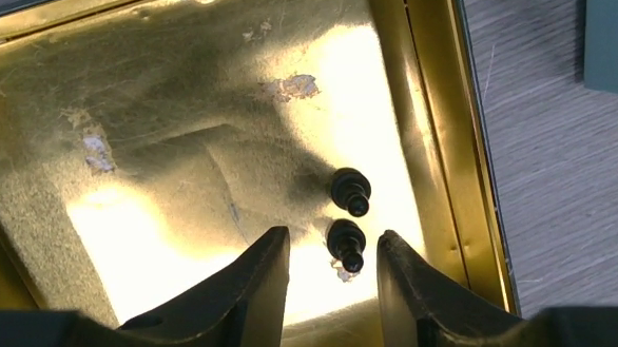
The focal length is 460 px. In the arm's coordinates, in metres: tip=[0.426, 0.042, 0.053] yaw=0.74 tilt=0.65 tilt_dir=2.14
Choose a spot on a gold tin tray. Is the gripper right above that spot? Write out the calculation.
Gold tin tray: pixel (135, 119)
Spot straight below the gripper: (320, 209)
Gap right in the image ~ -0.066 m
Gap up in the image ~ 0.037 m
Image right, in the arm's axes = (cos(yaw), sin(yaw)) = (cos(0.74), sin(0.74)) = (0.738, 0.674)
Image up, in the arm's axes = (-sin(yaw), cos(yaw)) = (-0.674, 0.738)
Move = gap right * image right + gap up * image up = -0.066 * (0.738, 0.674) + 0.037 * (-0.674, 0.738) = (-0.074, -0.017) m
New position = tip + move = (0.426, 0.042) + (-0.074, -0.017) = (0.352, 0.025) m
Length of the move = sqrt((-0.074)**2 + (-0.017)**2) = 0.076 m
Lined up (within 0.02 m)? 0.076 >= 0.02, so no
